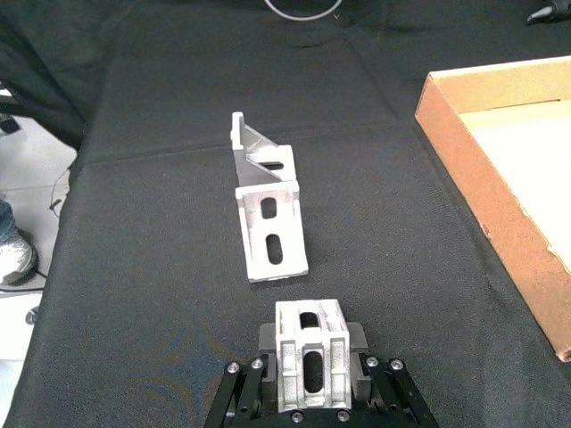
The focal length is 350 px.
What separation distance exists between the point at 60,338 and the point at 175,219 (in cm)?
9.3

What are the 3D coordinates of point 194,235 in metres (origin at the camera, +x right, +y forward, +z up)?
(-0.058, 0.228, -0.014)

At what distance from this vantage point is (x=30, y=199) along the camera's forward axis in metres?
1.202

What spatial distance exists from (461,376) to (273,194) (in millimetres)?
136

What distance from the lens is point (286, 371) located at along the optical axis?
140 mm

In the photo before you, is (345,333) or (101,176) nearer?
(345,333)

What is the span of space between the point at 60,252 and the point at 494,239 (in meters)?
0.274

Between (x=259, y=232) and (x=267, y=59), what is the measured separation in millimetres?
209

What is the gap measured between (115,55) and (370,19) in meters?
0.275

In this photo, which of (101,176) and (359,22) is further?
(359,22)

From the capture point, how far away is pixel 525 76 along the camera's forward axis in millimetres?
276

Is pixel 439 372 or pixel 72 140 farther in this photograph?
pixel 72 140

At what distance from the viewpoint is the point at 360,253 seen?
218 mm

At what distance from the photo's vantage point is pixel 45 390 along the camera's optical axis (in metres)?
0.177

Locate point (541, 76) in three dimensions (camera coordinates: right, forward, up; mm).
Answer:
(206, 280, 111)

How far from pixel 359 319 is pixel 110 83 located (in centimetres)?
30.5

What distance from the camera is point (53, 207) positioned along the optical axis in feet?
3.856

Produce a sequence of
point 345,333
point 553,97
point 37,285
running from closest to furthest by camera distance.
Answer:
point 345,333 < point 553,97 < point 37,285

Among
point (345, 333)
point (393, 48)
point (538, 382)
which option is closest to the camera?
point (345, 333)

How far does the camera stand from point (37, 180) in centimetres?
124.8

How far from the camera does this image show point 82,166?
268 millimetres

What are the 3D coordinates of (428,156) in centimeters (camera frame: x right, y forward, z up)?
(10.9, 26.5, 4.4)

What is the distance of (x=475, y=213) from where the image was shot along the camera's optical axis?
8.95 inches
